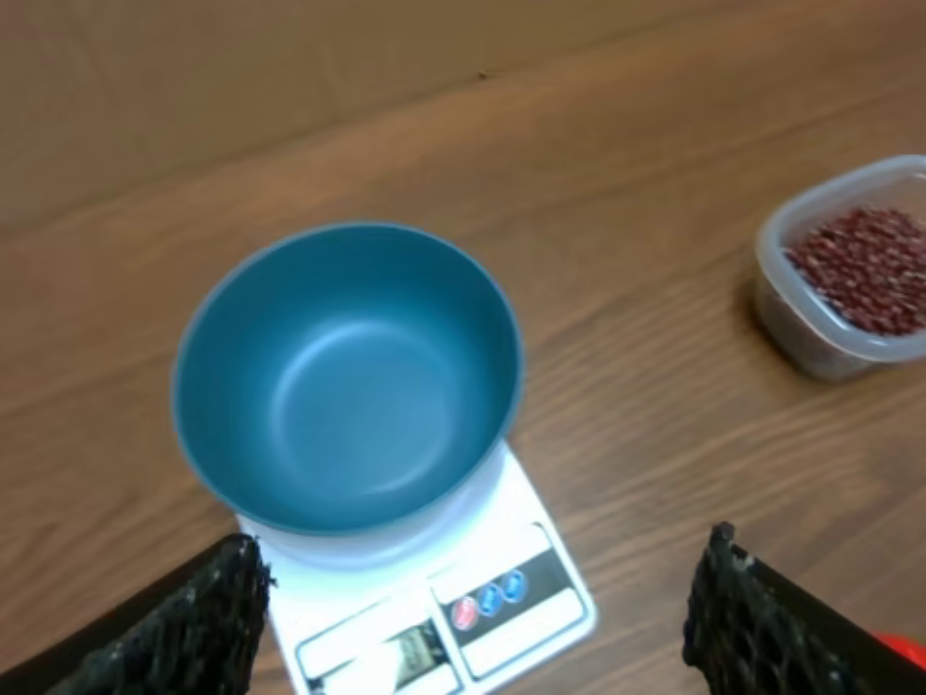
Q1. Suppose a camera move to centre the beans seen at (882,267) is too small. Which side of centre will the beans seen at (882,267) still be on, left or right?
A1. right

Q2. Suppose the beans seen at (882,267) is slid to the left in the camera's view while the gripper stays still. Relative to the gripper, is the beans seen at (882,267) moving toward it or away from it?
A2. toward it

